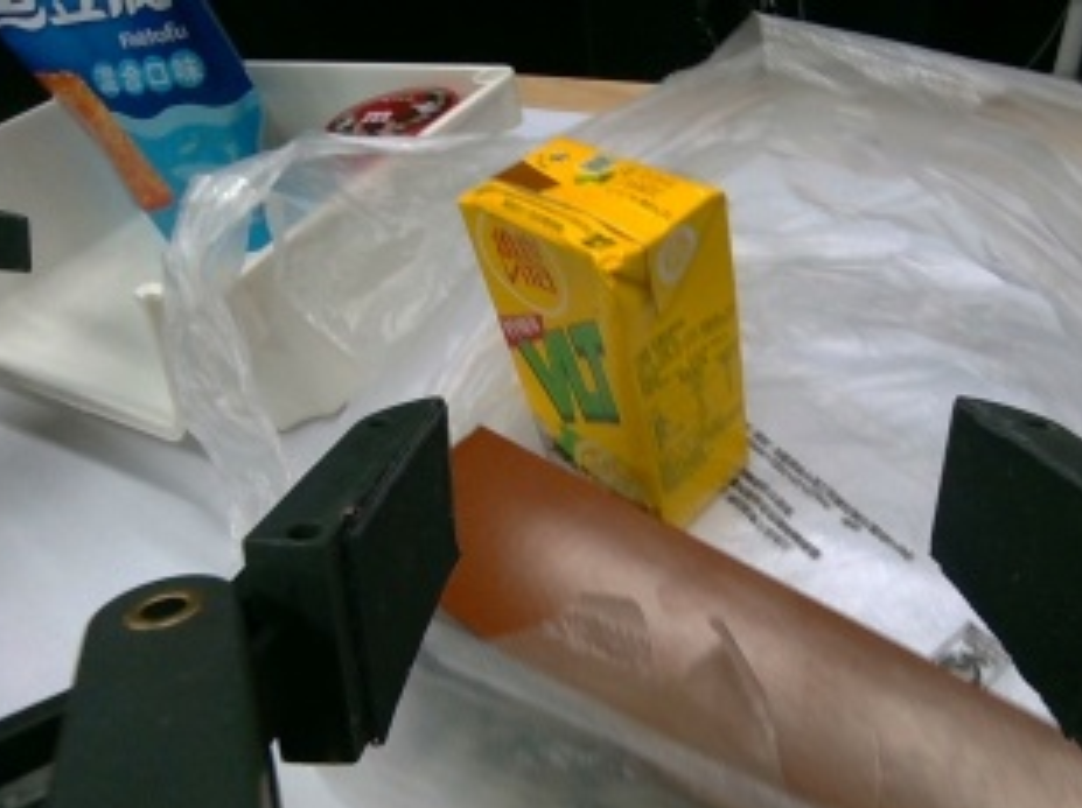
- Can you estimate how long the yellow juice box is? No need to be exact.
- 12 cm
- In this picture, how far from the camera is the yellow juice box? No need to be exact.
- 19 cm
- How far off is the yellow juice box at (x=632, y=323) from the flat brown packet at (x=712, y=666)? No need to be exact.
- 8 cm
